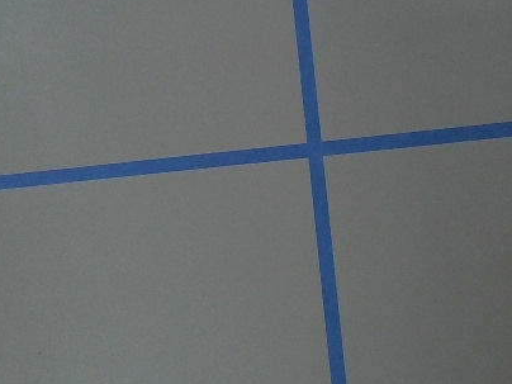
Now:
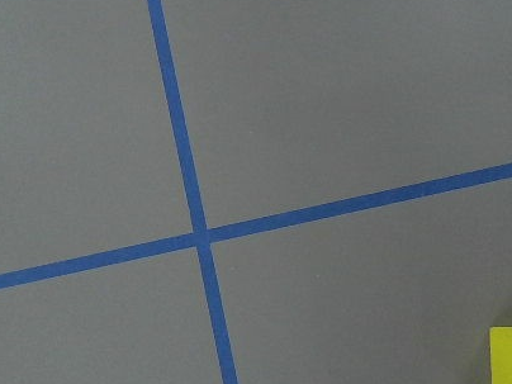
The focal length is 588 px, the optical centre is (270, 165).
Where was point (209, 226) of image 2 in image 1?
[324, 138]
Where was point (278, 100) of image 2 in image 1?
[411, 14]
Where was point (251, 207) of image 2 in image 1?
[370, 123]
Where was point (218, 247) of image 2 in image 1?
[331, 161]
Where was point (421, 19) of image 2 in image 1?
out of view
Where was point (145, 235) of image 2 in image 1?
[256, 141]
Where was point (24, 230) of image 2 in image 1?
[135, 123]
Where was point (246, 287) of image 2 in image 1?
[356, 205]
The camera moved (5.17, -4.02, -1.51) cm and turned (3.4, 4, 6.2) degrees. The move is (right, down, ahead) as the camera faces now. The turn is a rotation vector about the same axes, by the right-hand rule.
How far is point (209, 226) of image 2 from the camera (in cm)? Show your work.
Match in image 1: (324, 138)
Lens distortion: small
Corrected for the turn = (324, 138) rotated by (-3.4, -4, -6.2) degrees = (281, 169)
Disparity in x = 281 − 209 = 72 px
Pixels from centre = 281 − 270 = 11 px
Depth = (focal length × move right − pixels from centre × move ahead) ÷ disparity = (588 × 5.17 − 11 × (-1.51)) ÷ 72 = (3039.96 − (-16.61)) ÷ 72 = 3056.57 ÷ 72 = 42.5 cm
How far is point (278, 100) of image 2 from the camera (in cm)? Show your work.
Match in image 1: (411, 14)
Lens distortion: small
Corrected for the turn = (411, 14) rotated by (-3.4, -4, -6.2) degrees = (352, 41)
Disparity in x = 352 − 278 = 74 px
Pixels from centre = 352 − 270 = 82 px
Depth = (focal length × move right − pixels from centre × move ahead) ÷ disparity = (588 × 5.17 − 82 × (-1.51)) ÷ 74 = (3039.96 − (-123.82)) ÷ 74 = 3163.78 ÷ 74 = 42.8 cm
